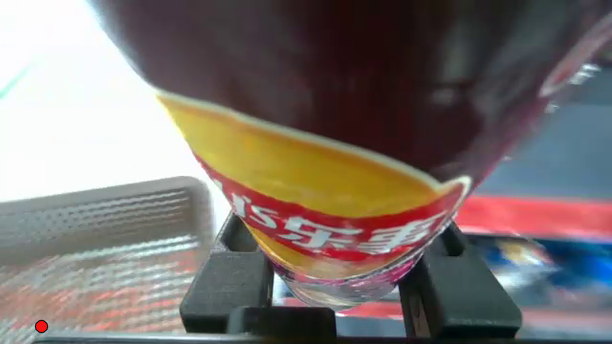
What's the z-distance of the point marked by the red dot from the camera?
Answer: 323 mm
